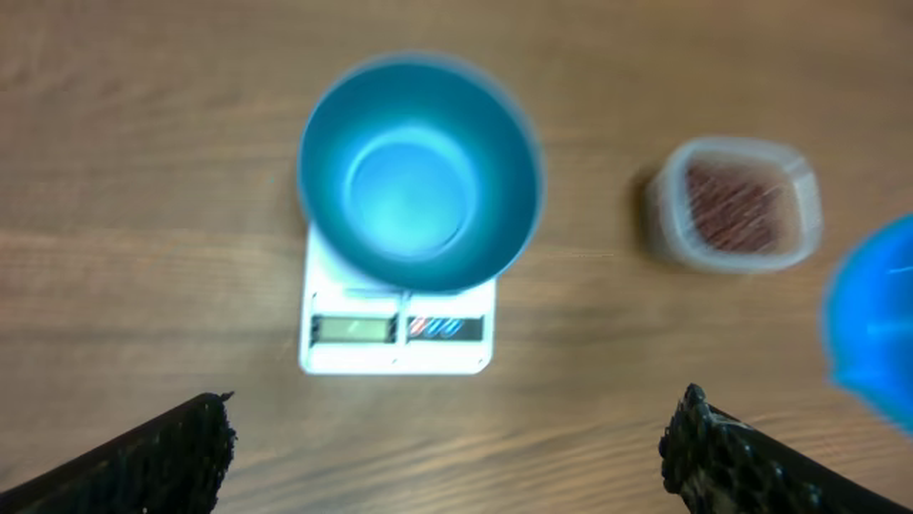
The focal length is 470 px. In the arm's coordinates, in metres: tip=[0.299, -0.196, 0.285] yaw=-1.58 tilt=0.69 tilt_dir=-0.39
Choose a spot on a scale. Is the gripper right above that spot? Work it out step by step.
Scale: pixel (378, 329)
Going straight down, the gripper lands at: (349, 361)
Offset right in the picture ≈ 0.022 m
Offset up in the picture ≈ 0.024 m
Picture right, in the arm's axes = (cos(yaw), sin(yaw)) = (cos(-1.58), sin(-1.58)) = (-0.009, -1.000)
Picture up, in the arm's axes = (-sin(yaw), cos(yaw)) = (1.000, -0.009)
Move = offset right · picture right + offset up · picture up = 0.022 · (-0.009, -1.000) + 0.024 · (1.000, -0.009) = (0.024, -0.022) m
New position = tip + move = (0.299, -0.196) + (0.024, -0.022) = (0.323, -0.218) m
Length of the move = √(0.024² + (-0.022)²) = 0.033 m
Lined up (within 0.02 m)? 0.033 ≥ 0.02, so no
